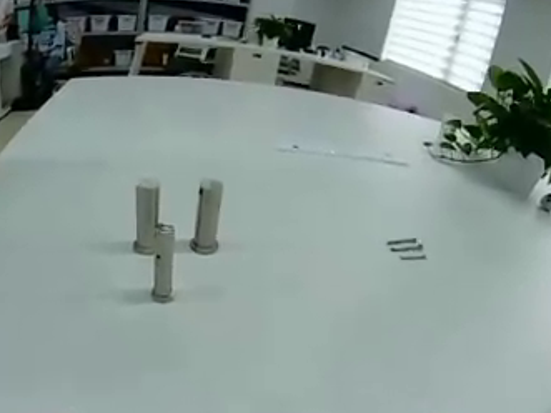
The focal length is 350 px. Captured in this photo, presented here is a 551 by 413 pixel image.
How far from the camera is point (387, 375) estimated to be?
0.230 meters

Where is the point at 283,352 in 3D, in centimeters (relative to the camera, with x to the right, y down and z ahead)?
(0.7, 10.1, 23.1)

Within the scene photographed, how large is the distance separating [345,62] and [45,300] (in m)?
3.795

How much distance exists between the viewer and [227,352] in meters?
0.221

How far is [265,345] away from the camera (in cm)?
23.2

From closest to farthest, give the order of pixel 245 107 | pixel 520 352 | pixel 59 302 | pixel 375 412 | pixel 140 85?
pixel 375 412
pixel 59 302
pixel 520 352
pixel 245 107
pixel 140 85

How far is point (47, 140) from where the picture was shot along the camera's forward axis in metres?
0.468

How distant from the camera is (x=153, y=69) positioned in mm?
4274

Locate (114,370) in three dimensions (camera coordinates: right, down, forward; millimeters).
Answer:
(-100, 99, 186)

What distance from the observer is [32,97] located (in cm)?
293.2

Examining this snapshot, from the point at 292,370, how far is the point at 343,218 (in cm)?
23.2

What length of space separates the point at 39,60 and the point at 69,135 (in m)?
3.448

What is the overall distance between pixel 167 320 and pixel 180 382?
52 mm

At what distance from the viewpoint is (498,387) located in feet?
0.772

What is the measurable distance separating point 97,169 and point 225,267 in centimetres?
23.7

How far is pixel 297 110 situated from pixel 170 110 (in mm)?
321

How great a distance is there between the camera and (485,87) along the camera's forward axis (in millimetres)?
2653

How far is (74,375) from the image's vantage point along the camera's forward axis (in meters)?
0.174

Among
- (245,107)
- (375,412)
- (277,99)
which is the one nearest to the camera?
(375,412)

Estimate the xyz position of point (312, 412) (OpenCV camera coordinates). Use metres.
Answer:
(0.025, 0.126, 0.192)

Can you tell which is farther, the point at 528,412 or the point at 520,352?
the point at 520,352

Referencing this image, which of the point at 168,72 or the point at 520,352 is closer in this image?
the point at 520,352

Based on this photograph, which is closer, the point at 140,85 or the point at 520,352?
the point at 520,352
